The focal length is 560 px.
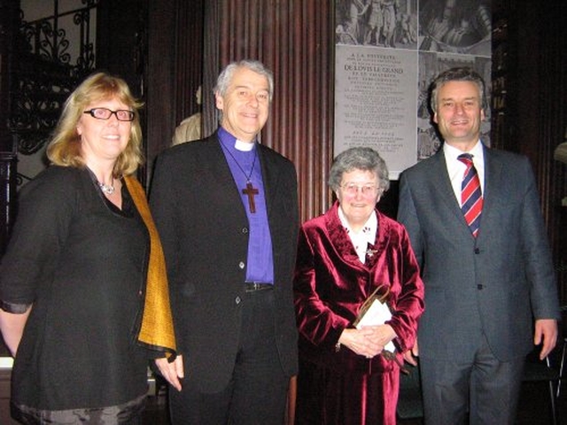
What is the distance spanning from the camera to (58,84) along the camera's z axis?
288 inches

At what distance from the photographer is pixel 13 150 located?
6129 mm

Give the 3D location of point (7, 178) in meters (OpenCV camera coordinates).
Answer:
(-2.32, -0.29, 4.69)

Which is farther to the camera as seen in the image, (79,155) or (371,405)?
(371,405)

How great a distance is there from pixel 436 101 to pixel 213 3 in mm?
1147

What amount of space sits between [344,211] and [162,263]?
0.80 m

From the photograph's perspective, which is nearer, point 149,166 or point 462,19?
point 462,19

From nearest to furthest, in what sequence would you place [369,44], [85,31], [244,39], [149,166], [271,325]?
[271,325] < [244,39] < [369,44] < [149,166] < [85,31]

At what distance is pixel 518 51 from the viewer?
5.13 metres

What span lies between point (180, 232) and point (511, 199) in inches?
53.2

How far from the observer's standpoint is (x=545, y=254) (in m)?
2.32

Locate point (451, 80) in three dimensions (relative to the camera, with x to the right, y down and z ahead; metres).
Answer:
(0.73, -0.57, 2.42)

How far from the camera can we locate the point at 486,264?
225 centimetres

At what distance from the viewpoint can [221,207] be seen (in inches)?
79.0

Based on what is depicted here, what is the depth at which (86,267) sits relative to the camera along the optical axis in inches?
67.2

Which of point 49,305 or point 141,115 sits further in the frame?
point 141,115

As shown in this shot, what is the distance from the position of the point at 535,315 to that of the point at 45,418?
1.92 metres

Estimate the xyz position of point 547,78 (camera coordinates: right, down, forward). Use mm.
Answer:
(2449, -1243, 5168)

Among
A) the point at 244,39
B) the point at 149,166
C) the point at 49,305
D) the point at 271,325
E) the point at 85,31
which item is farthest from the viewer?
the point at 85,31

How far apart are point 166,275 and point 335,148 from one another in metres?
1.61

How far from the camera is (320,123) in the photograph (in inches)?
109

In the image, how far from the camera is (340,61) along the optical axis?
326 centimetres

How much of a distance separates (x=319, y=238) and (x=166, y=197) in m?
0.66
